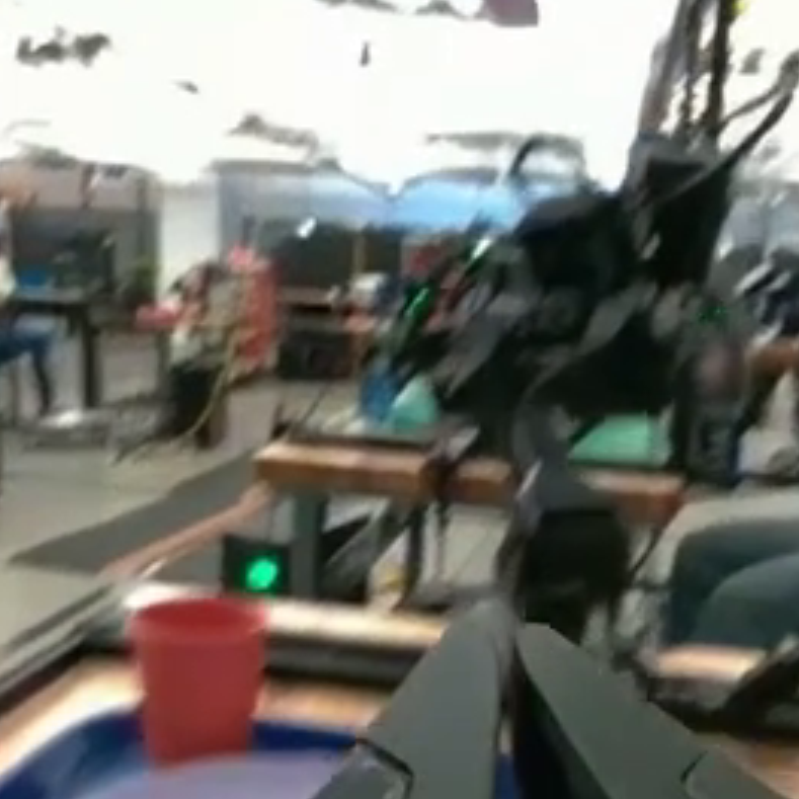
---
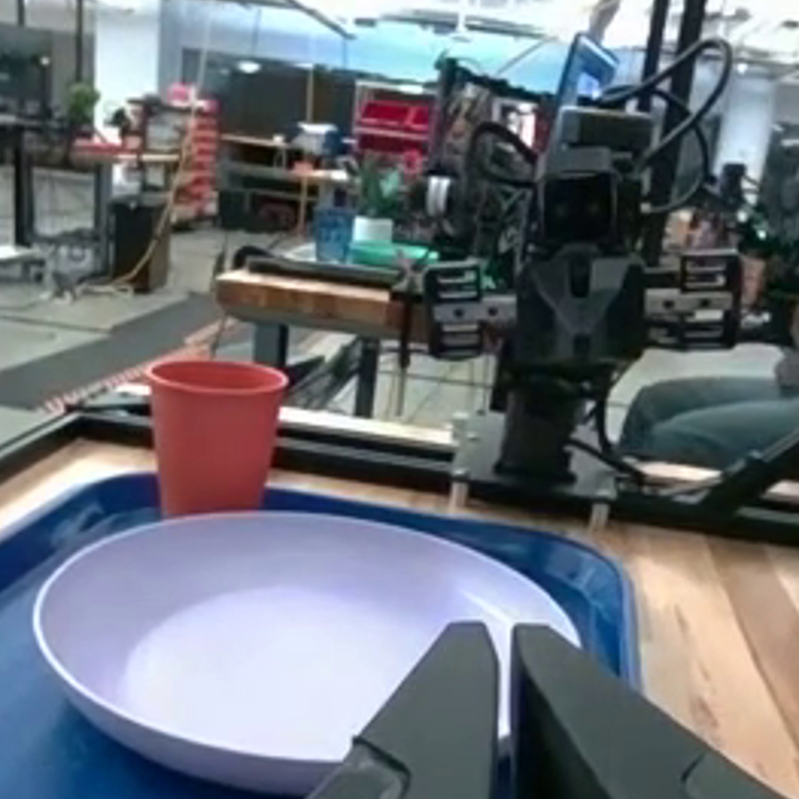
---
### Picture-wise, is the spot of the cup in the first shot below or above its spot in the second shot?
Below

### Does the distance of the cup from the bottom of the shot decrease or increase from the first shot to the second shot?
Increase

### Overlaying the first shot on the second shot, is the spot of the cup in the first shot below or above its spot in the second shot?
Below

